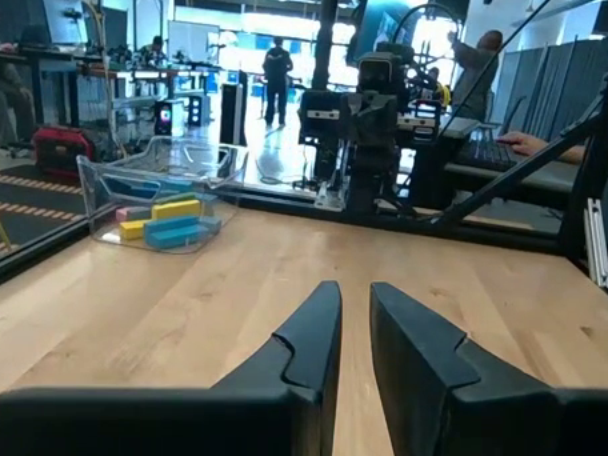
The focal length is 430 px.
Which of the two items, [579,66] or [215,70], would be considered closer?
[579,66]

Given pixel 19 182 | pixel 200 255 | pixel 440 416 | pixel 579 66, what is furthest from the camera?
pixel 19 182

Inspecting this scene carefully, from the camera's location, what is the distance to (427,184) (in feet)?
3.464

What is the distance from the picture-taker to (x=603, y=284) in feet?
2.043

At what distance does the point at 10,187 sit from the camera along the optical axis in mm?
3235

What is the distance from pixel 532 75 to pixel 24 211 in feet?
12.809

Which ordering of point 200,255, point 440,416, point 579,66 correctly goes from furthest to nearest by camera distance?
point 579,66 > point 200,255 > point 440,416

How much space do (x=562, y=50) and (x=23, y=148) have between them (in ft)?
14.937

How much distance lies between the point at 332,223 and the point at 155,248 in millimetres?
305

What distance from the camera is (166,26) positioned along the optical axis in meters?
4.222

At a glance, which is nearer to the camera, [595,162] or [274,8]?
[595,162]

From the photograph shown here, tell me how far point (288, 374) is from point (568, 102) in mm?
3697

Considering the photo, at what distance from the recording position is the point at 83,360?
34.8 centimetres

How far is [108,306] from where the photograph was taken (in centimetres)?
42.8

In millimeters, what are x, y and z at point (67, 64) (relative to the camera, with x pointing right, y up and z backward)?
(-2083, 1438, -3846)

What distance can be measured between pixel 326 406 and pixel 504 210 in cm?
100.3

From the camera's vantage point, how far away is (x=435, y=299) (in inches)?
20.53

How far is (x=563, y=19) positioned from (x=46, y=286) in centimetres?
406.5

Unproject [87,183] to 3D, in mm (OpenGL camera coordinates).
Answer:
(-271, 56, -546)

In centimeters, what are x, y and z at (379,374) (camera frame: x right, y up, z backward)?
(1.7, -3.2, -9.4)

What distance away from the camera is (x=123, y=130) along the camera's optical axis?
429.2cm

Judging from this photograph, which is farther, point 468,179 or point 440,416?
point 468,179

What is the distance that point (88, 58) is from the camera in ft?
12.778
